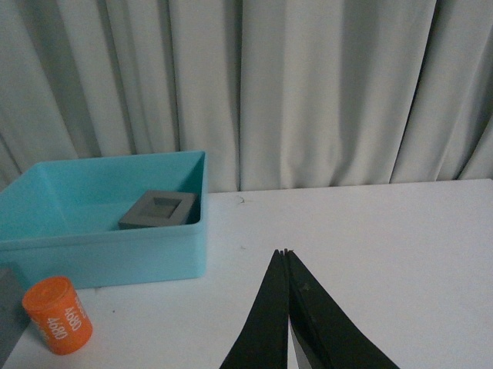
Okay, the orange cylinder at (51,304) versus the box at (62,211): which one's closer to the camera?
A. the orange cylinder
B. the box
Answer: A.
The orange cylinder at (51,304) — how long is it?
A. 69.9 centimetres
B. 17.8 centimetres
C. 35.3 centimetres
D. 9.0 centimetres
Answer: D.
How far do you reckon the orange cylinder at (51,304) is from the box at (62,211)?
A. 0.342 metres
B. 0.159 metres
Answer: A.
